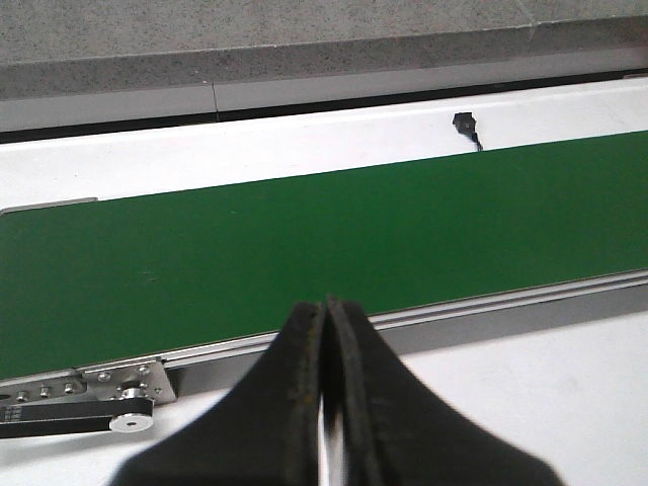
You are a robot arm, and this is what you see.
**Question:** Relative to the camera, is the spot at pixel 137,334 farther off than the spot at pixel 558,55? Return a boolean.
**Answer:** False

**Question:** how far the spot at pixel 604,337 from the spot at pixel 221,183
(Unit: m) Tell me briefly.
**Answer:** Close to 0.387 meters.

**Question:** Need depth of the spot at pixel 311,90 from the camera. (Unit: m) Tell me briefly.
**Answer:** Estimated at 0.595 meters.

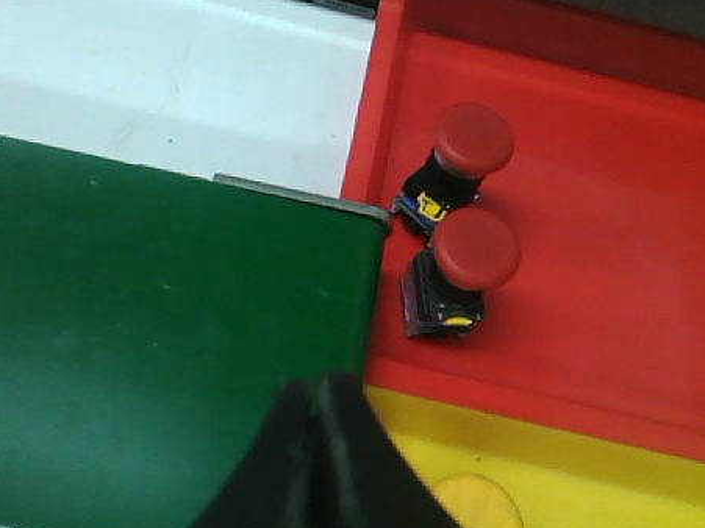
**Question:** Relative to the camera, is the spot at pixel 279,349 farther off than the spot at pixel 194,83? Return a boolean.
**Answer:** False

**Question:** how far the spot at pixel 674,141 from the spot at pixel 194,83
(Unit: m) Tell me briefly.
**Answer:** Close to 0.284 meters.

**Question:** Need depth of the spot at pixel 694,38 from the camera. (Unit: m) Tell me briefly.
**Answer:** Estimated at 0.441 meters.

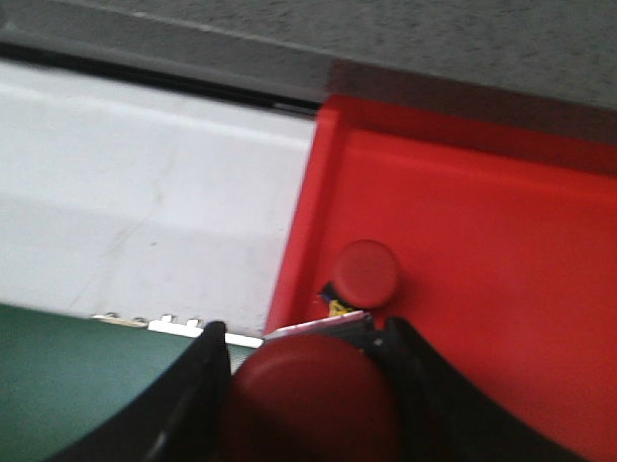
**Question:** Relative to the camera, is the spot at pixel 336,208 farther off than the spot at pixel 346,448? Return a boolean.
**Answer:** True

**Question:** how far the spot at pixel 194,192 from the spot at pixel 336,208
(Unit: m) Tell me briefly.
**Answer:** Close to 0.106 meters.

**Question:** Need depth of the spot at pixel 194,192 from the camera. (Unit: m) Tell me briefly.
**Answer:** Estimated at 0.366 meters.

